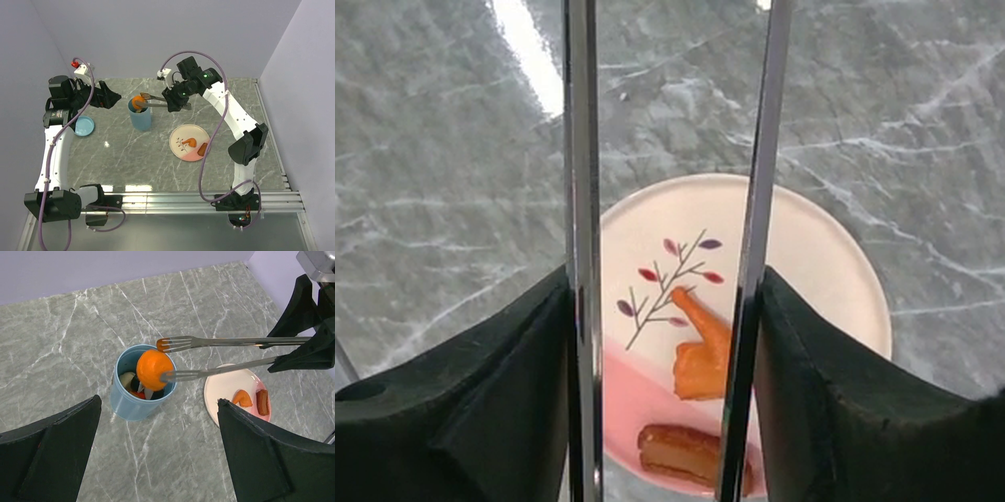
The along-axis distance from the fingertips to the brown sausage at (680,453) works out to 1.9 inches.
